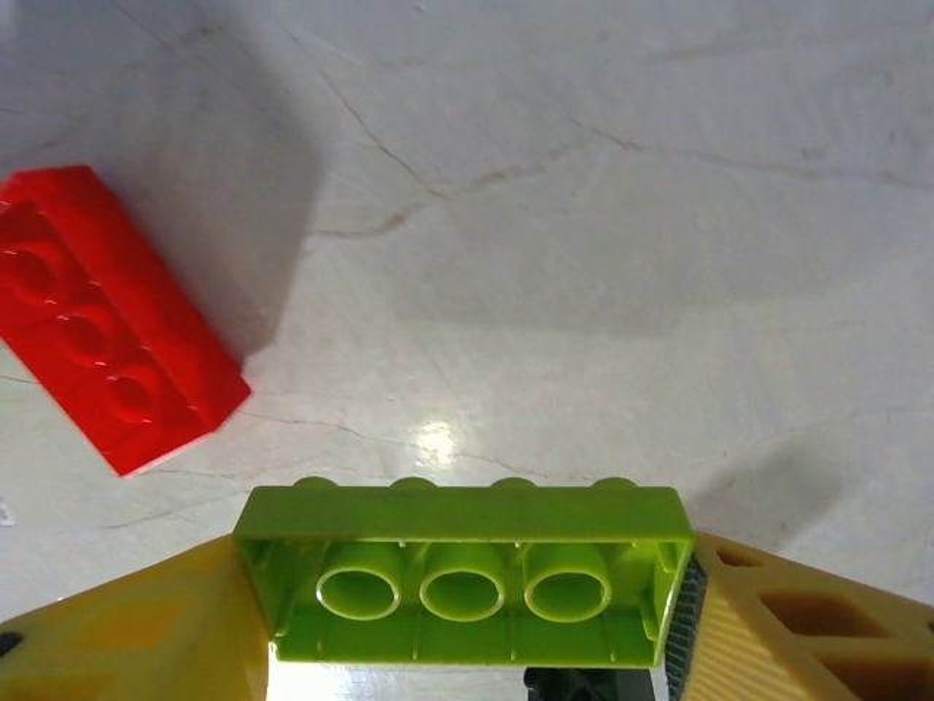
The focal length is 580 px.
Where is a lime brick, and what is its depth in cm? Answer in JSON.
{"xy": [464, 573], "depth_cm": 9.0}
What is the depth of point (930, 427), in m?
0.13
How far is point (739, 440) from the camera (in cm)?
13.9
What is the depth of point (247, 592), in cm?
7.7
